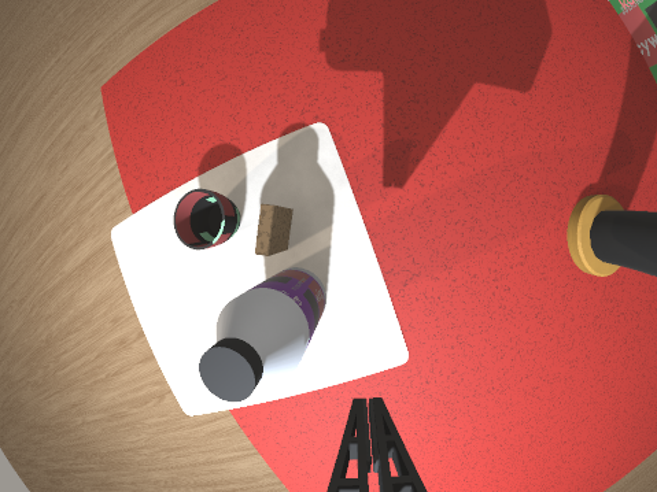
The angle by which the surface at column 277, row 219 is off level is 88°.
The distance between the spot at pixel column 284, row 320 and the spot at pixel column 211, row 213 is 7 inches.
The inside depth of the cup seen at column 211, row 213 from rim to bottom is 2 inches.
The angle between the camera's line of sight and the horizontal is 83°.
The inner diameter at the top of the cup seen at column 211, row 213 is 2 inches.
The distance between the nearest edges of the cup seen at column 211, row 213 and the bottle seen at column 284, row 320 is 2 inches.
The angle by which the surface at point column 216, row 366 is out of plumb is 90°.
